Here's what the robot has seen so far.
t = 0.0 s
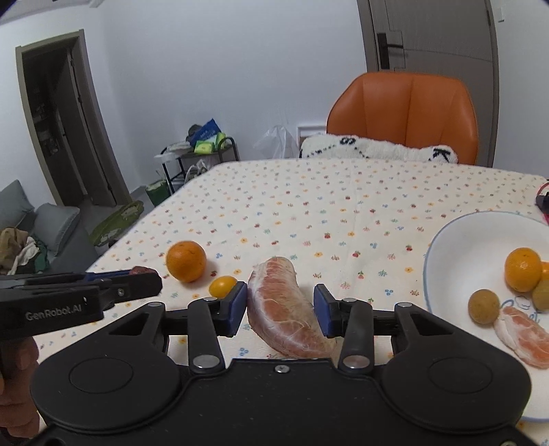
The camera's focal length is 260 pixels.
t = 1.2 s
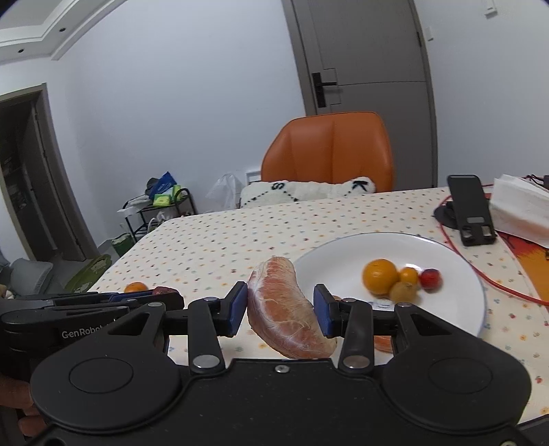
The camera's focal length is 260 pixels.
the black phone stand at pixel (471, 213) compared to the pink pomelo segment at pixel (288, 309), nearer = the pink pomelo segment
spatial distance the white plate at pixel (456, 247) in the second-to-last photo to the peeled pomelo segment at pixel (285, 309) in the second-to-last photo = 16 cm
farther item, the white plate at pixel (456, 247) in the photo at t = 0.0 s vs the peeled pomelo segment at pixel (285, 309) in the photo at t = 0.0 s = the white plate
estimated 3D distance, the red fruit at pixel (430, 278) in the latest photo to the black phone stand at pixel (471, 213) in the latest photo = 16 cm
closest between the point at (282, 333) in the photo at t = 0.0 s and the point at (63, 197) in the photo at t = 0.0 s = the point at (282, 333) in the photo at t = 0.0 s
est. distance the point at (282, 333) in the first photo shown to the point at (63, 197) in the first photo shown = 378 cm
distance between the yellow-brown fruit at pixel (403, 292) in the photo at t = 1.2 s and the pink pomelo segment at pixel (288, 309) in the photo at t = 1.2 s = 16 cm
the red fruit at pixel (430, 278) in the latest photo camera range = 23 cm
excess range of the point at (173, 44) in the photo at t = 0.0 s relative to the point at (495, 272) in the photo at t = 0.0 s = 132 cm
